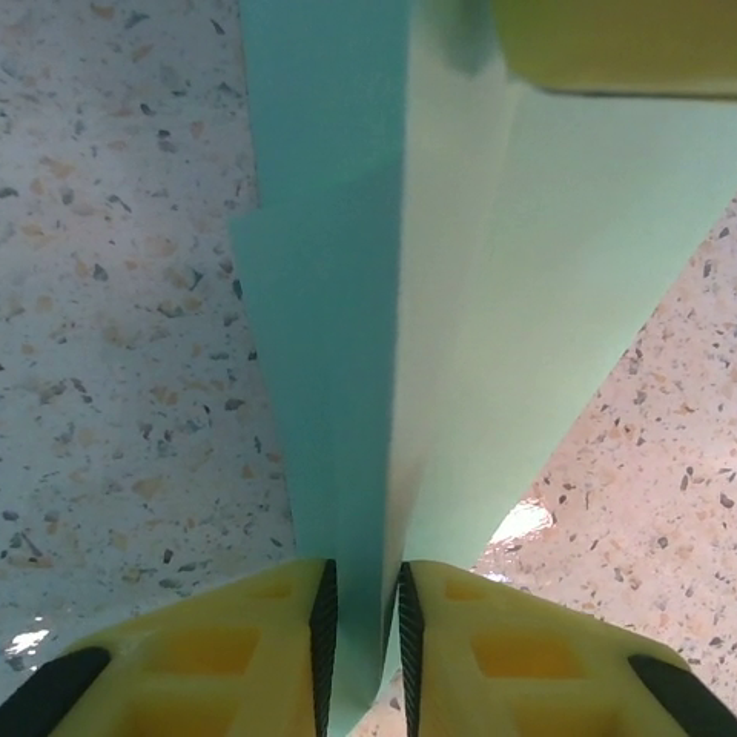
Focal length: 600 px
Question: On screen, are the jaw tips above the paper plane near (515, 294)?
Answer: Nope.

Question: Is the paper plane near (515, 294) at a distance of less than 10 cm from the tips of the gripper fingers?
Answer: Yep.

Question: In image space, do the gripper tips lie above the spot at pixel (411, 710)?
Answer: Yep.

